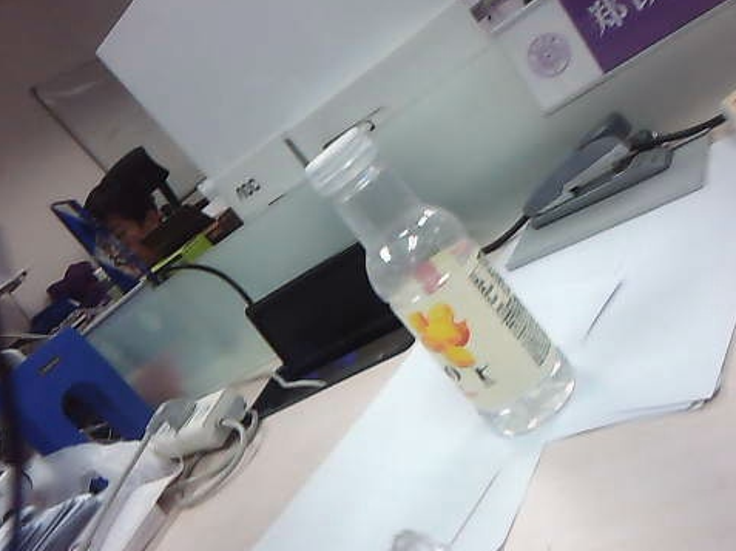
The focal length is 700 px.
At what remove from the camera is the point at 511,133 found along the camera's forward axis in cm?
66.4

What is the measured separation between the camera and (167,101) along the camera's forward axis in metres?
1.057

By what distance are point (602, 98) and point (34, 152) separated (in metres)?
4.370

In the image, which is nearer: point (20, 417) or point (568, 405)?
point (568, 405)

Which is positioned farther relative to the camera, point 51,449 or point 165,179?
point 165,179

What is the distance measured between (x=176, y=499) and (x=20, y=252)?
12.205 feet

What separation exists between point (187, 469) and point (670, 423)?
583 mm

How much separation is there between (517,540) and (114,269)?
0.935 m

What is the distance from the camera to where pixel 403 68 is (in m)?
0.810

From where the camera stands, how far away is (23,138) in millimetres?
4344

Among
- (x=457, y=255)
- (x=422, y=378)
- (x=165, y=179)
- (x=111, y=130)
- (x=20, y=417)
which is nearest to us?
(x=457, y=255)

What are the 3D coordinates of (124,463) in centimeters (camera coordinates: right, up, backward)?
(-28.7, -22.3, -83.8)

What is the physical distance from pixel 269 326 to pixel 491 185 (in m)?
0.317

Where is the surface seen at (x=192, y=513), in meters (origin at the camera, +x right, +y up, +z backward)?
(-0.172, -0.234, -0.692)

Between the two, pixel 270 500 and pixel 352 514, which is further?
pixel 270 500

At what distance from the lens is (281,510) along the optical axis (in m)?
0.561

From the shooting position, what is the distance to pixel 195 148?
109.5 centimetres

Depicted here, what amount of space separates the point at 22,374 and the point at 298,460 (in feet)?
1.652

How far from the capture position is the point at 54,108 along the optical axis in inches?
180.21

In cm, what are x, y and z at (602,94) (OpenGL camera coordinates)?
(20.5, 15.8, -61.2)

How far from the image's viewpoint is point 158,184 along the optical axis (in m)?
2.311

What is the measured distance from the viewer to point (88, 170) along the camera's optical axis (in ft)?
14.895

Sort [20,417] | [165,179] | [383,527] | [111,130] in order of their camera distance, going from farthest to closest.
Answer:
[111,130]
[165,179]
[20,417]
[383,527]
